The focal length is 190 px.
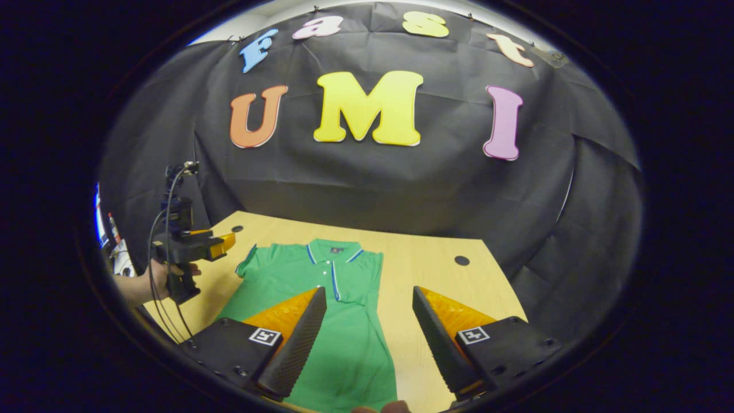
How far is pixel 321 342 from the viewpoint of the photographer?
0.850 ft

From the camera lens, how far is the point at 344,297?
1.225 ft

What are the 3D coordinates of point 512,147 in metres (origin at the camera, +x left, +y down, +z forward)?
(-0.513, -0.257, 0.461)

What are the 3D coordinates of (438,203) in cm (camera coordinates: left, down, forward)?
(-24.6, -2.8, 60.5)

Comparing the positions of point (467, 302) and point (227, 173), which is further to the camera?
point (227, 173)

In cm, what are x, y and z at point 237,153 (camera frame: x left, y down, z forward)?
(55.4, -27.7, 59.7)

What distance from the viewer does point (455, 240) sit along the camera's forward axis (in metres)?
0.645

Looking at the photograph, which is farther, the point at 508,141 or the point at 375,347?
the point at 508,141

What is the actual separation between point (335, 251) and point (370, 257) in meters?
0.111

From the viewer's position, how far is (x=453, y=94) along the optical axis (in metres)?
0.438

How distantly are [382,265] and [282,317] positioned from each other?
1.453ft

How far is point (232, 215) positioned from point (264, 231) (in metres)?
0.280

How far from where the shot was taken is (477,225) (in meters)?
0.627

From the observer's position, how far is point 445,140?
505 millimetres

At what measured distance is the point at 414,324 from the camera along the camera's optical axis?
316mm

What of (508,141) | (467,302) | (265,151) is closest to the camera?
(467,302)

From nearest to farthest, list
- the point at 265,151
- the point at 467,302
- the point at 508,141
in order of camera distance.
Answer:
1. the point at 467,302
2. the point at 508,141
3. the point at 265,151

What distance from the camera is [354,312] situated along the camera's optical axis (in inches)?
13.52

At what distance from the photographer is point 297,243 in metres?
0.575

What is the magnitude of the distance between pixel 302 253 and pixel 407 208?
385 mm

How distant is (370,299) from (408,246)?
0.896 ft

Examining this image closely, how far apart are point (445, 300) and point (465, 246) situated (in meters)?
0.586

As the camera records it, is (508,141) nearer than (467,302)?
No
